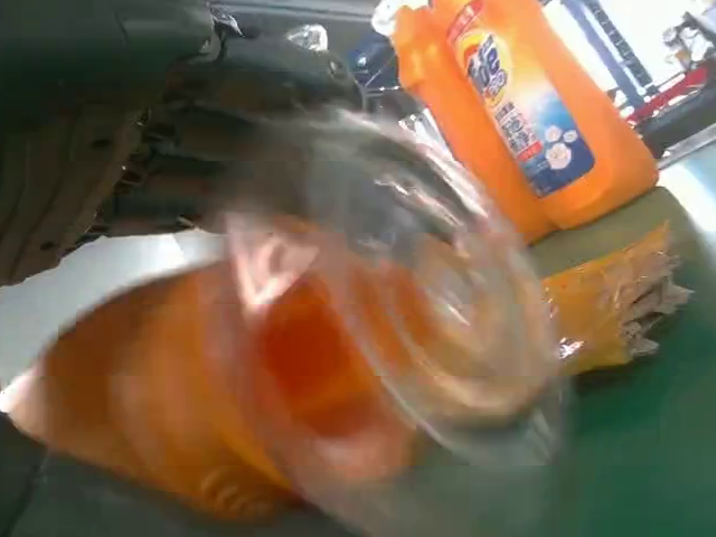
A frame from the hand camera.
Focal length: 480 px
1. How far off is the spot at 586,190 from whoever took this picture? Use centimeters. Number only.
40.2
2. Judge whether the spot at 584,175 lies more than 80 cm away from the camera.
No.
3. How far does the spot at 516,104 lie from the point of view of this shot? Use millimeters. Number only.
419
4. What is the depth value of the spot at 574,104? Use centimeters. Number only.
40.1
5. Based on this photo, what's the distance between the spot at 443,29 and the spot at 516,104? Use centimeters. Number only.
10.1
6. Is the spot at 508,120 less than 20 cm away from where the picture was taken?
No.
